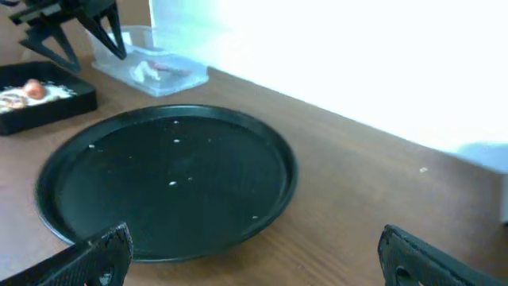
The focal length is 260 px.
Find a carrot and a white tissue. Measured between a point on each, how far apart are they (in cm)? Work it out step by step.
Carrot: at (34, 88), depth: about 53.7 cm
White tissue: at (144, 72), depth: about 64.6 cm
Offset across the image: about 19.9 cm
Depth offset = 64.6 - 53.7 = 10.9 cm
Total distance = sqrt(offset across the image^2 + depth offset^2) = sqrt(19.9^2 + 10.9^2) = 22.7 cm
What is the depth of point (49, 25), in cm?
37.9
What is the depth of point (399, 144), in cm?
52.9
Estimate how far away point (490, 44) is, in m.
0.421
